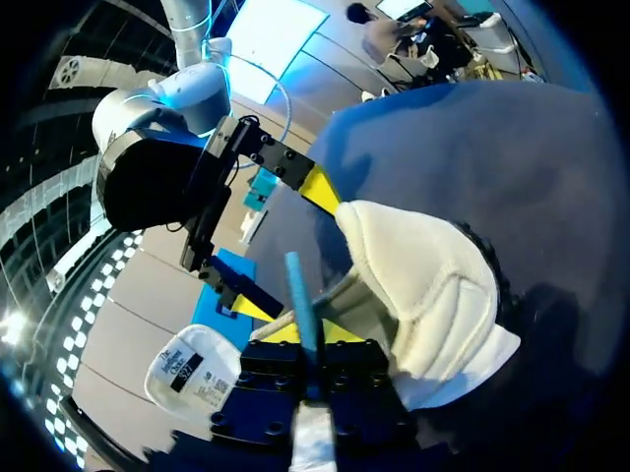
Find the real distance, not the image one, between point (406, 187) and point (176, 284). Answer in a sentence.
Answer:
The distance separating point (406, 187) and point (176, 284) is roughly 240.3 cm.
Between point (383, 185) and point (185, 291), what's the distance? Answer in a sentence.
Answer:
The actual distance between point (383, 185) and point (185, 291) is close to 233.9 cm.
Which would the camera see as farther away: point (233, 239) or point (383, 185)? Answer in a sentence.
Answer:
Of point (233, 239) and point (383, 185), the one sitting further away is point (233, 239).
